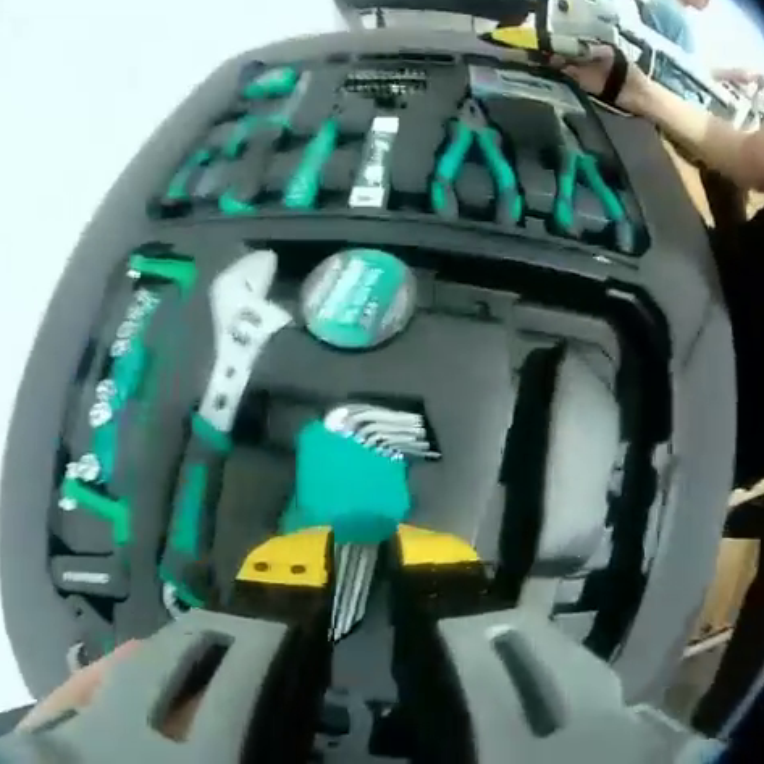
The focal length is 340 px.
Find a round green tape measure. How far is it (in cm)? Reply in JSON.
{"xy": [357, 296], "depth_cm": 15.9}
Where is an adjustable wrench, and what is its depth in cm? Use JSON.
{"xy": [235, 336], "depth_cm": 16.6}
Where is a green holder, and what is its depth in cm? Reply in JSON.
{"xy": [348, 478], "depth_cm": 13.9}
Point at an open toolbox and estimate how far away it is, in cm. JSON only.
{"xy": [477, 370], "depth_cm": 14.1}
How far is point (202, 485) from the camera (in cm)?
14.6
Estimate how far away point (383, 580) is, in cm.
12.4
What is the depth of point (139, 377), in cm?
17.3
